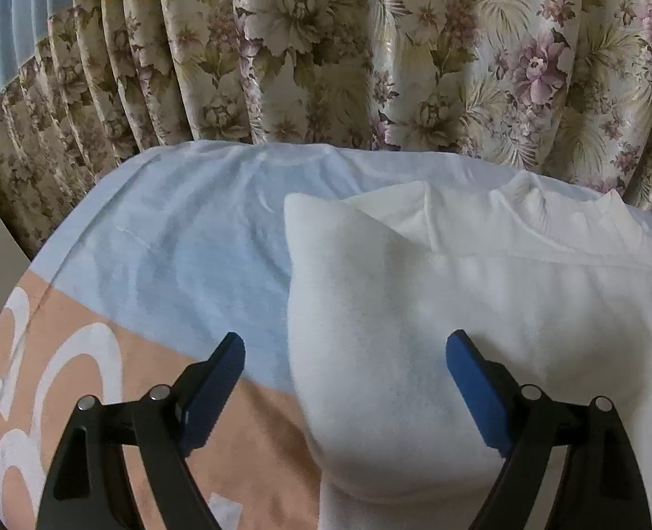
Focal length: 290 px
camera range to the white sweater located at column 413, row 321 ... 4.7 inches.
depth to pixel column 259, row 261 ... 7.2 inches.
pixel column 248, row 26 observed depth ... 11.5 inches.
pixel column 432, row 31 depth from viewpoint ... 11.9 inches.
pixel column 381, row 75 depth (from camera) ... 14.7 inches.
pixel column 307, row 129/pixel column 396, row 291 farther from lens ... Pixel column 307, row 129.
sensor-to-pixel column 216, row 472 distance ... 4.0 inches.
